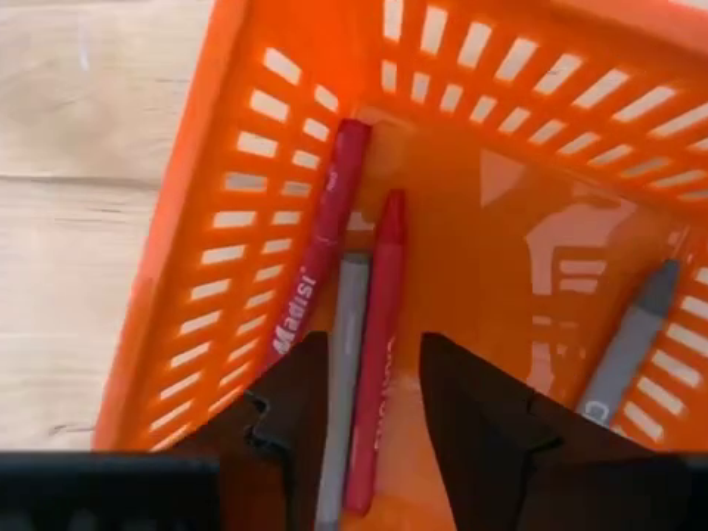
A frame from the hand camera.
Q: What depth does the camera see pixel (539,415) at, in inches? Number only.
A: 2.7
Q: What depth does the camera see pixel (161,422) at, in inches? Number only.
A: 3.5
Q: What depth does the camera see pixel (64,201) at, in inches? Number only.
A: 5.3
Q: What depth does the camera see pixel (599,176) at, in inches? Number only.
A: 4.4
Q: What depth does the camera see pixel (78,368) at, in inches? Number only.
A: 5.6
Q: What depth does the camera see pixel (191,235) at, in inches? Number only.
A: 3.0
